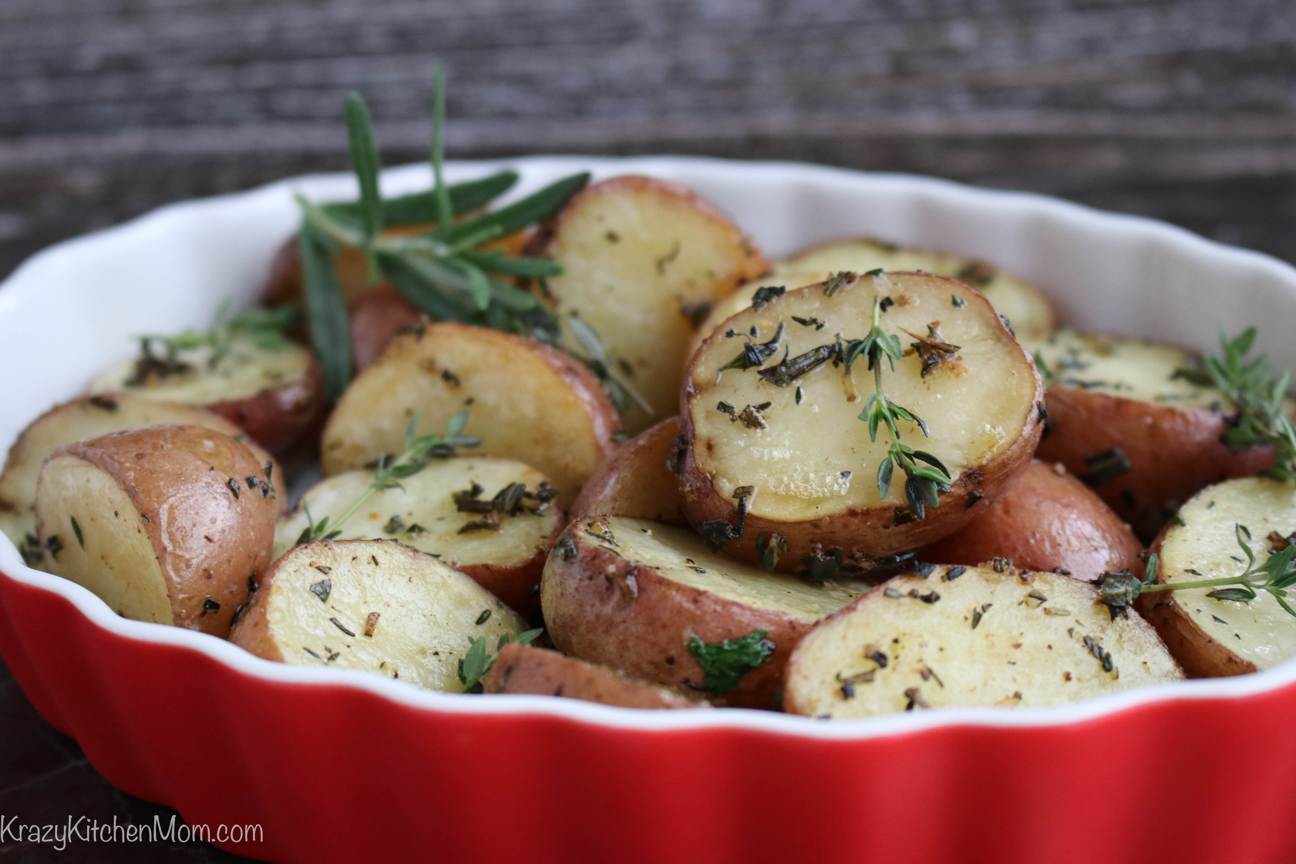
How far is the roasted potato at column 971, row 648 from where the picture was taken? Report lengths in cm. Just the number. 23.2
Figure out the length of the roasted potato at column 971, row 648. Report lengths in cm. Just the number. 5.0
